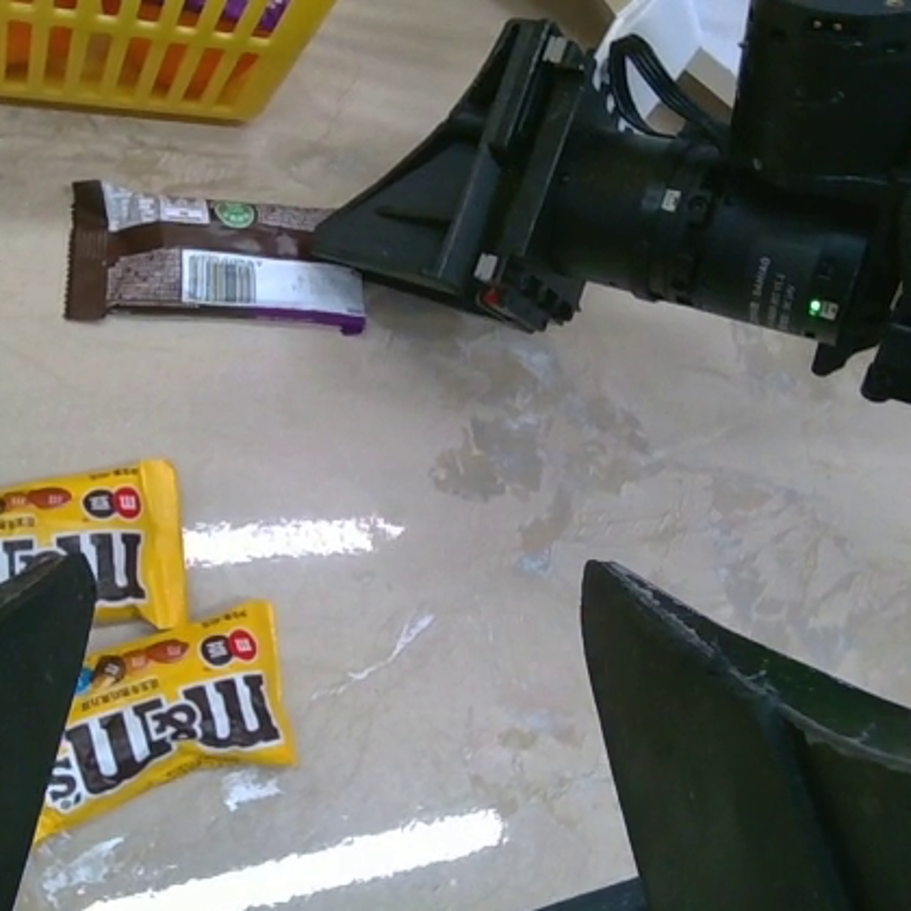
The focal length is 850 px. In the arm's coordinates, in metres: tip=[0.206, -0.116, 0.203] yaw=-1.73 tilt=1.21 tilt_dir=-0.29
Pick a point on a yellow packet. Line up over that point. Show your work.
Yellow packet: pixel (185, 699)
Going straight down, the gripper lands at: (186, 660)
Error right in the image: about -0.001 m
Error up in the image: about -0.013 m
Image right, in the arm's axes = (cos(yaw), sin(yaw)) = (cos(-1.73), sin(-1.73)) = (-0.159, -0.987)
Image up, in the arm's axes = (-sin(yaw), cos(yaw)) = (0.987, -0.159)
Move = error right * image right + error up * image up = -0.001 * (-0.159, -0.987) + (-0.013) * (0.987, -0.159) = (-0.013, 0.003) m
New position = tip + move = (0.206, -0.116) + (-0.013, 0.003) = (0.193, -0.113) m
Length of the move = sqrt((-0.013)^2 + 0.003^2) = 0.013 m
Already lined up (within 0.02 m)? 0.013 < 0.02, so yes
